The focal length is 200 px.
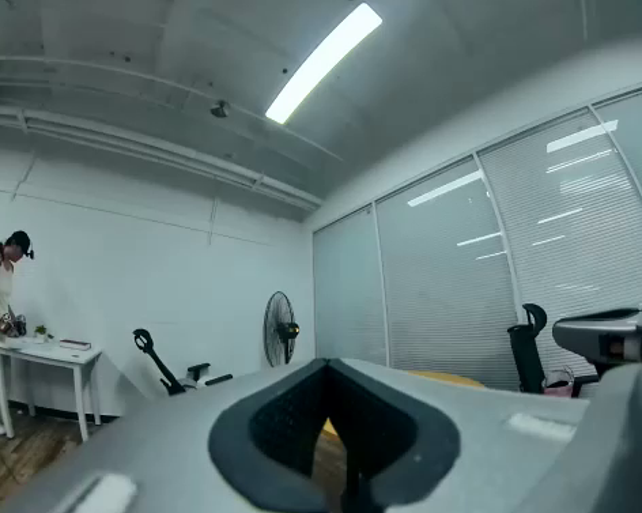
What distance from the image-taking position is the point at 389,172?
194.7 centimetres

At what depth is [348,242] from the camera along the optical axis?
2.267m

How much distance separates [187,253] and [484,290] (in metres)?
2.695

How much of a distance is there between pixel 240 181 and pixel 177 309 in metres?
1.509

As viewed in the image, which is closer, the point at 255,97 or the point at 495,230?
the point at 495,230

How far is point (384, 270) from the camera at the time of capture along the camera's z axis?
186.5 cm

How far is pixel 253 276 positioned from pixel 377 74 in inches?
106.50

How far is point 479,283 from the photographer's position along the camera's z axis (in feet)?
4.023

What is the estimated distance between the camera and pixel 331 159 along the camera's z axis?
8.876 feet

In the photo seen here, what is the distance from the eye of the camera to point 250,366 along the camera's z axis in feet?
6.887

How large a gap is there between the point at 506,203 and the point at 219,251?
2705mm

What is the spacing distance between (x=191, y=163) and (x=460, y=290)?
2.663 metres

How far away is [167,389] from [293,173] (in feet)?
9.559

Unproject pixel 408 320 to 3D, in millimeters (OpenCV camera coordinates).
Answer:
(733, 536, 1598)

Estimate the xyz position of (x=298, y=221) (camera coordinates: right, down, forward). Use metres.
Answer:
(-0.335, -0.530, 3.032)

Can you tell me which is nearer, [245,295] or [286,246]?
[245,295]

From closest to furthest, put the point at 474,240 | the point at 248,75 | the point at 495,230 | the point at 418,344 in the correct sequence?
the point at 495,230 < the point at 474,240 < the point at 418,344 < the point at 248,75

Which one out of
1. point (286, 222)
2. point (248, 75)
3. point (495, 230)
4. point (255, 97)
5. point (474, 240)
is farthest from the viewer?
point (286, 222)

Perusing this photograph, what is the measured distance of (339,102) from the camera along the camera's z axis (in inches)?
81.81

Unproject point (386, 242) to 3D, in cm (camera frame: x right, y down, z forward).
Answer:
(62.4, -12.9, 188.8)

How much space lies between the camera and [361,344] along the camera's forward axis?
6.304 feet

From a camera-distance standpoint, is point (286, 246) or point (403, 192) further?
point (286, 246)

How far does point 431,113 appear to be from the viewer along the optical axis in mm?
1620
